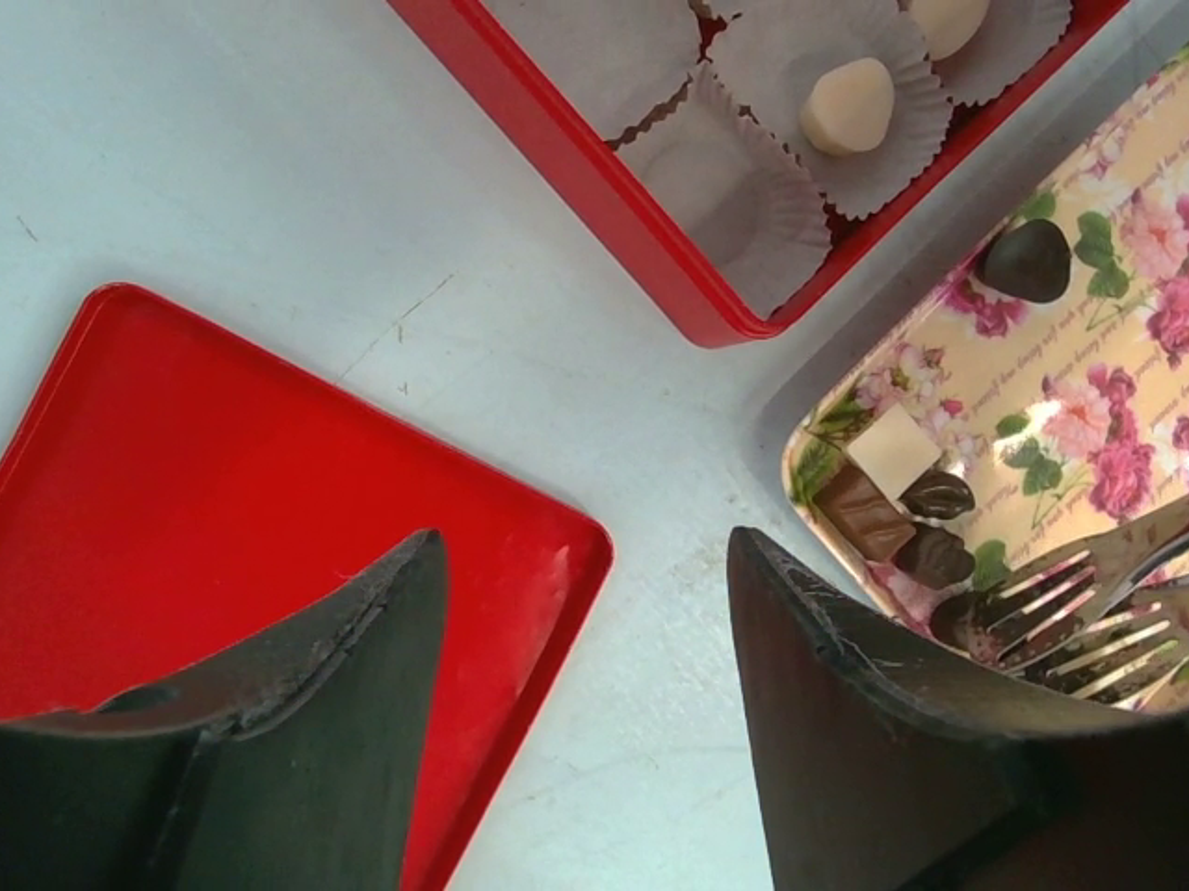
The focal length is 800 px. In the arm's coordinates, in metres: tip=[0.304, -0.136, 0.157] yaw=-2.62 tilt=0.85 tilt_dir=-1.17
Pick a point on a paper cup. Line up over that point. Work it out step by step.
Paper cup: pixel (723, 177)
Spot straight below the gripper: (533, 480)
Offset right in the image ≈ 0.071 m
Offset up in the image ≈ 0.114 m
Image right, in the arm's axes = (cos(yaw), sin(yaw)) = (cos(-2.62), sin(-2.62)) = (-0.867, -0.498)
Image up, in the arm's axes = (-sin(yaw), cos(yaw)) = (0.498, -0.867)
Move = offset right × image right + offset up × image up = 0.071 × (-0.867, -0.498) + 0.114 × (0.498, -0.867) = (-0.005, -0.134) m
New position = tip + move = (0.304, -0.136) + (-0.005, -0.134) = (0.299, -0.270) m
Length of the move = √((-0.005)² + (-0.134)²) = 0.134 m
Already lined up (within 0.02 m)? 0.134 ≥ 0.02, so no
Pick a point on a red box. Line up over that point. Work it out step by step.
Red box: pixel (640, 242)
Spot straight below the gripper: (533, 480)
Offset right in the image ≈ 0.033 m
Offset up in the image ≈ 0.081 m
Image right, in the arm's axes = (cos(yaw), sin(yaw)) = (cos(-2.62), sin(-2.62)) = (-0.867, -0.498)
Image up, in the arm's axes = (-sin(yaw), cos(yaw)) = (0.498, -0.867)
Move = offset right × image right + offset up × image up = 0.033 × (-0.867, -0.498) + 0.081 × (0.498, -0.867) = (0.012, -0.087) m
New position = tip + move = (0.304, -0.136) + (0.012, -0.087) = (0.316, -0.223) m
Length of the move = √(0.012² + (-0.087)²) = 0.088 m
Already lined up (within 0.02 m)? 0.088 ≥ 0.02, so no
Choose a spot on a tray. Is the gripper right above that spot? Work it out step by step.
Tray: pixel (203, 487)
Spot straight below the gripper: (533, 480)
Offset right in the image ≈ -0.116 m
Offset up in the image ≈ 0.000 m
Image right, in the arm's axes = (cos(yaw), sin(yaw)) = (cos(-2.62), sin(-2.62)) = (-0.867, -0.498)
Image up, in the arm's axes = (-sin(yaw), cos(yaw)) = (0.498, -0.867)
Move = offset right × image right + offset up × image up = -0.116 × (-0.867, -0.498) + 0.000 × (0.498, -0.867) = (0.101, 0.058) m
New position = tip + move = (0.304, -0.136) + (0.101, 0.058) = (0.405, -0.078) m
Length of the move = √(0.101² + 0.058²) = 0.116 m
Lined up (within 0.02 m)? 0.116 ≥ 0.02, so no
